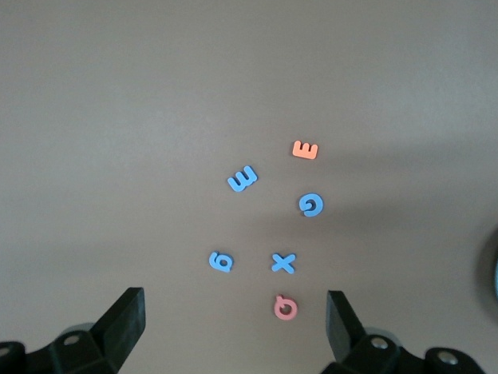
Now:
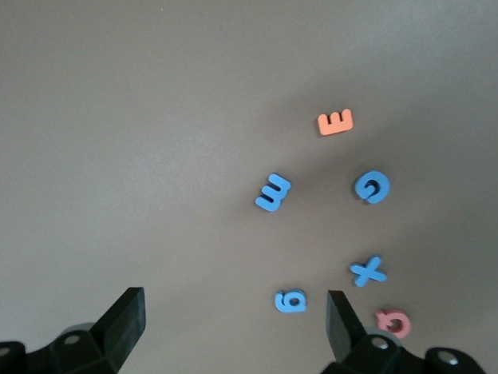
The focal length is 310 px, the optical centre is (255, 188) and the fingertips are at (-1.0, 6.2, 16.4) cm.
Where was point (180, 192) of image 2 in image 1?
[178, 150]
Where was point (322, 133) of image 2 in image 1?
[293, 153]
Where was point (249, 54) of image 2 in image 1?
[268, 79]
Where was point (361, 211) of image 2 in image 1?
[296, 218]
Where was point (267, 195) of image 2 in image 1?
[237, 179]
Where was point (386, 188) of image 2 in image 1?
[319, 210]
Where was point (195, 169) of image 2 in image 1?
[196, 138]
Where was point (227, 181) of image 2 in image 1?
[214, 156]
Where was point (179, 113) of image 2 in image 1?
[202, 95]
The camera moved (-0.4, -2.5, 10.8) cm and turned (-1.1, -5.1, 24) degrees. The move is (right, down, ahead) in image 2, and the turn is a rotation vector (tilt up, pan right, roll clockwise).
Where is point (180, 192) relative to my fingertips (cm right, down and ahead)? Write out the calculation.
Match in image 1: (178, 150)
Lens distortion: small
Corrected for the turn = (178, 150) rotated by (1.1, 5.1, -24) degrees = (196, 173)
Parallax in y = 173 - 192 = -19 px
Pixels from centre = 173 - 188 = -15 px
Depth = (focal length * move down - pixels from centre * move ahead) / parallax = (310 * (-2.5) - (-15) * 10.8) / (-19) = (-775 - (-162)) / (-19) = -613 / (-19) = 32.3 cm
Right of the camera = (x - centre x) * depth / focal length = (180 - 255) * 32.3 / 310 = -7.8 cm
Down from the camera = (y - centre y) * depth / focal length = (192 - 188) * 32.3 / 310 = 0.4 cm
From the fingertips = (right, down, depth) - fingertips = (-7.8, 0.4, 32.3) - (-1.0, 6.2, 16.4) = (-6.8, -5.8, 15.9) cm
Between the fingers? no
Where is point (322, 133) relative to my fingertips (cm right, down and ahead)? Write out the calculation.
Match in image 1: (293, 153)
Lens distortion: small
Corrected for the turn = (293, 153) rotated by (1.1, 5.1, -24) degrees = (302, 128)
Parallax in x = 302 - 322 = -20 px
Pixels from centre = 302 - 255 = 47 px
Depth = (focal length * move right - pixels from centre * move ahead) / parallax = (310 * (-0.4) - 47 * 10.8) / (-20) = (-124 - 507.6) / (-20) = -631.6 / (-20) = 31.6 cm
Right of the camera = (x - centre x) * depth / focal length = (322 - 255) * 31.6 / 310 = 6.8 cm
Down from the camera = (y - centre y) * depth / focal length = (133 - 188) * 31.6 / 310 = -5.6 cm
From the fingertips = (right, down, depth) - fingertips = (6.8, -5.6, 31.6) - (-1.0, 6.2, 16.4) = (7.8, -11.8, 15.2) cm
Between the fingers? no
